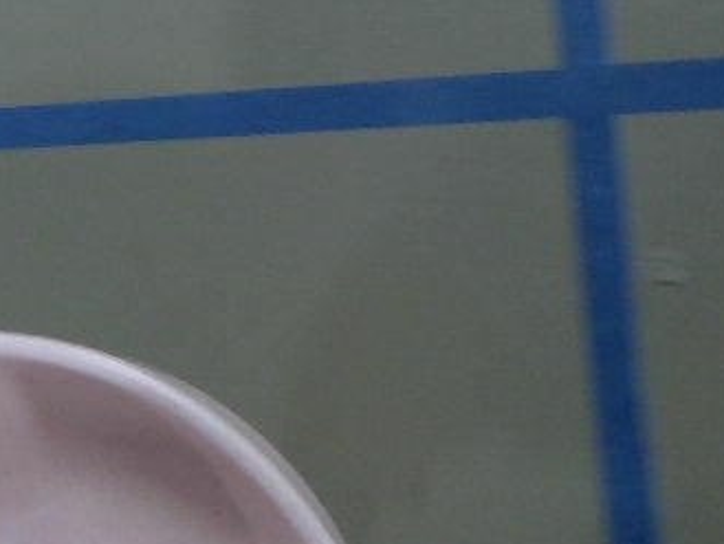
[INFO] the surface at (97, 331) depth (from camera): 23 cm.
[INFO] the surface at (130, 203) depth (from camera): 23 cm.
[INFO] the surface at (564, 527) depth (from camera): 21 cm.
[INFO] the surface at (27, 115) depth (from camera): 23 cm.
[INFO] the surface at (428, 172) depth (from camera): 21 cm.
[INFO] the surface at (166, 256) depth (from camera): 23 cm.
